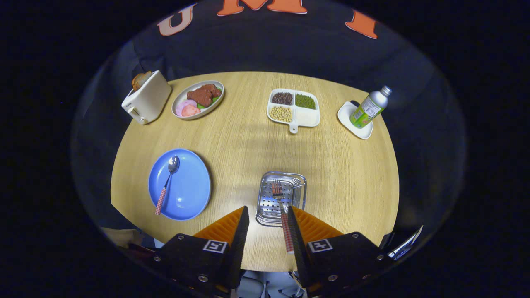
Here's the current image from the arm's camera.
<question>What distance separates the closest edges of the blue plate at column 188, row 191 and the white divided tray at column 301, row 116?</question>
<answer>~0.221 m</answer>
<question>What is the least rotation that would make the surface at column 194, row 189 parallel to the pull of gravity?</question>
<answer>~84 degrees</answer>
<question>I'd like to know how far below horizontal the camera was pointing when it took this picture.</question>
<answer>~66 degrees</answer>
